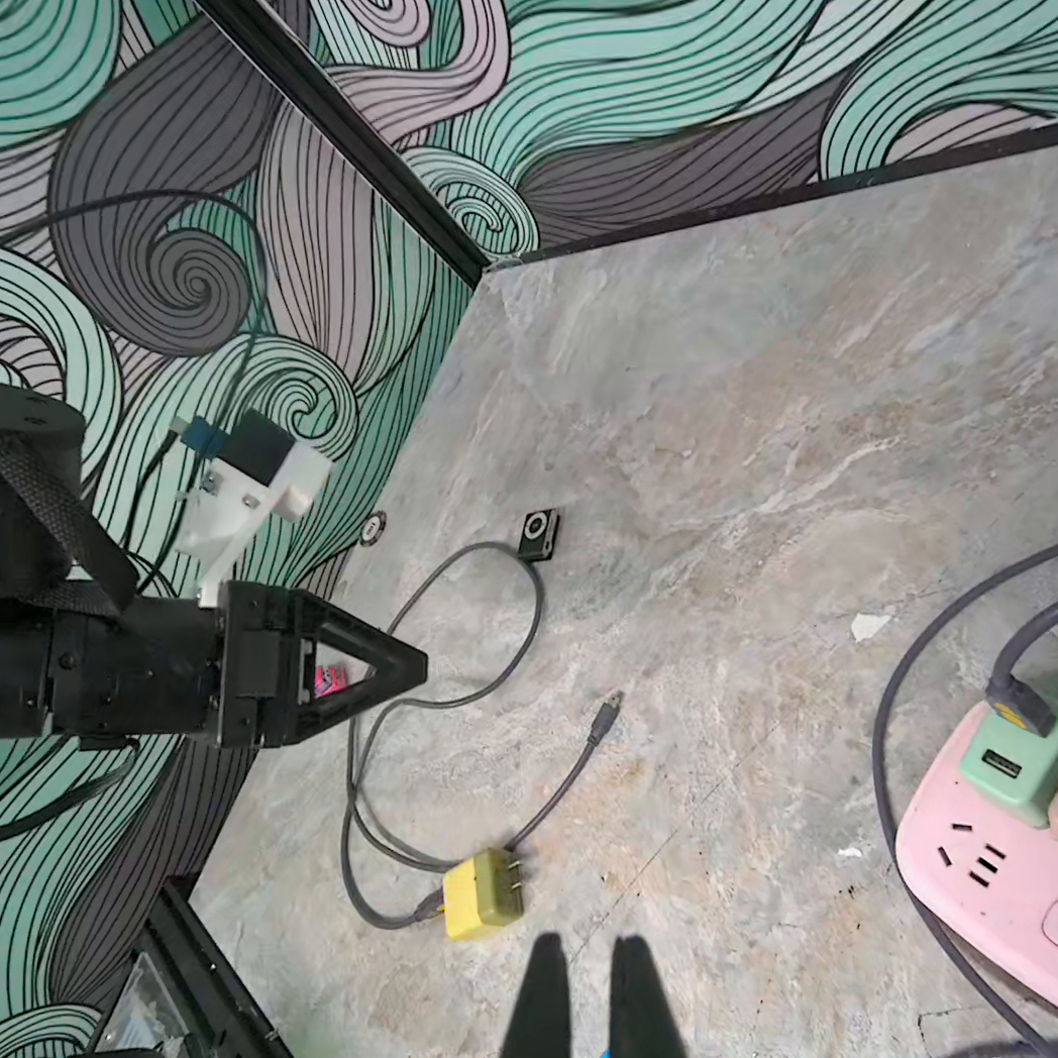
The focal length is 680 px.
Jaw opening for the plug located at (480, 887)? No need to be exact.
Approximately 5 centimetres.
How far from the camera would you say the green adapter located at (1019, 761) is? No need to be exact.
Approximately 25 centimetres.
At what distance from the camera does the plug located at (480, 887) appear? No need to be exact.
Approximately 42 centimetres.
